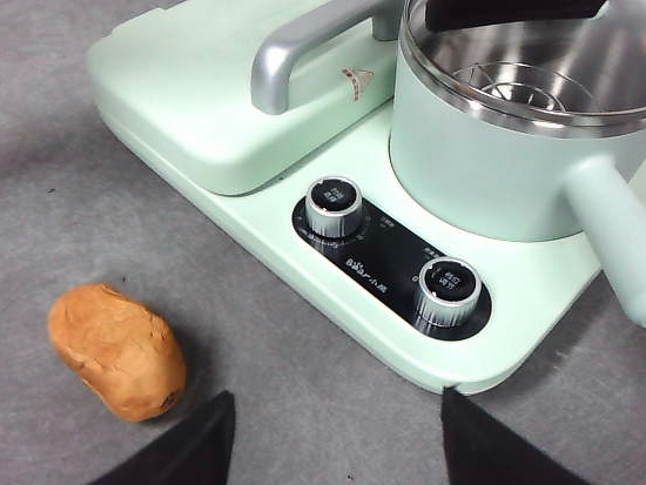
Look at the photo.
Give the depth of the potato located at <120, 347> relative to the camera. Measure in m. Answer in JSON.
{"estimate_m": 0.282}
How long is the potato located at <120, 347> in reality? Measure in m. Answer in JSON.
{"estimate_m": 0.088}
